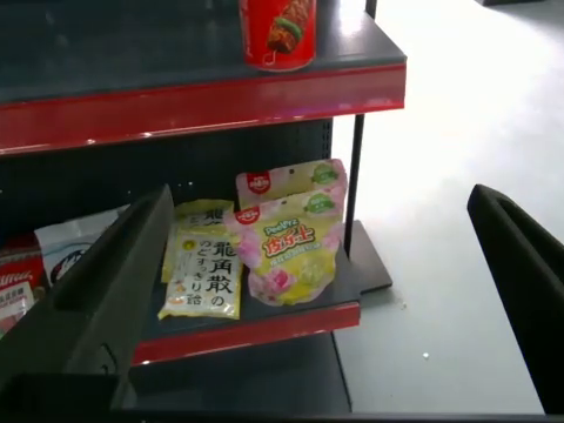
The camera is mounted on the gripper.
Query: Tell me the distance between the camera and point column 277, row 262. Use m.
Result: Around 0.59 metres.
Query: Tell me the distance between the camera and point column 447, row 35. Use m.
Result: Around 2.55 metres.
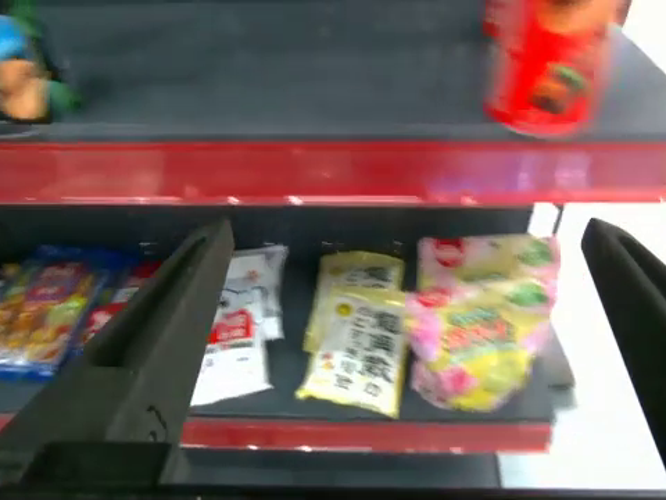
Query: Tell me the distance between the camera and point column 258, row 259. Use m.
Result: Around 0.71 metres.
Query: Tell me the distance between the camera and point column 619, row 453. Use m.
Result: Around 1.04 metres.
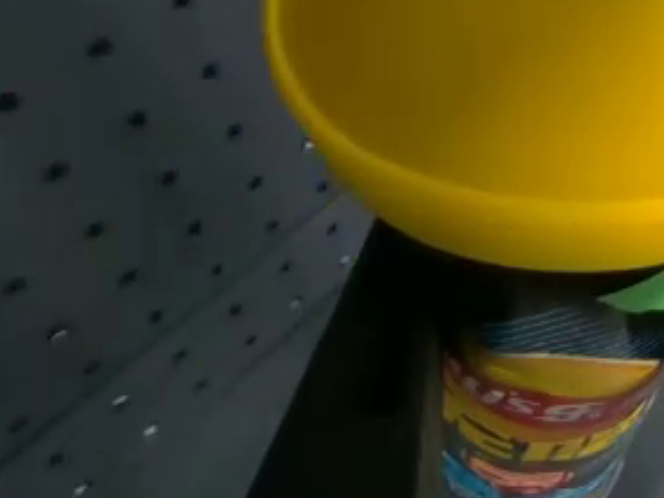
Query: Tell me the distance between the camera and point column 78, row 136. Use m.
Result: Around 0.23 metres.
Query: Tell me the distance between the camera and point column 73, row 371. Use m.
Result: Around 0.27 metres.
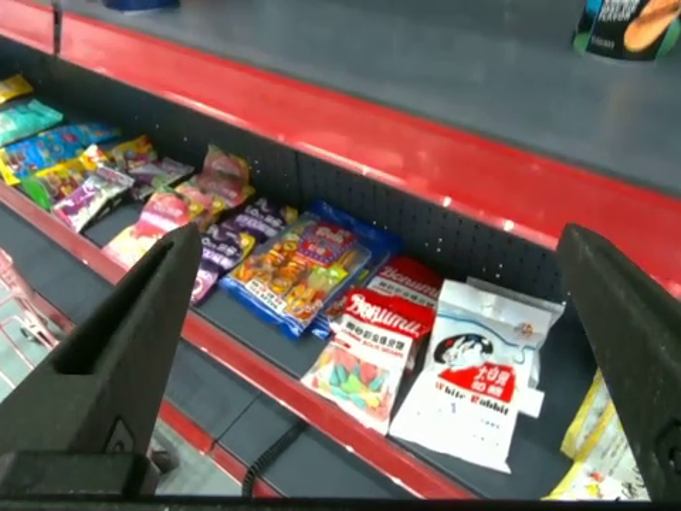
Query: Tell me the distance between the camera and point column 288, row 243. Use m.
Result: Around 0.75 metres.
Query: Tell me the distance between the camera and point column 546, row 199. Use m.
Result: Around 0.23 metres.
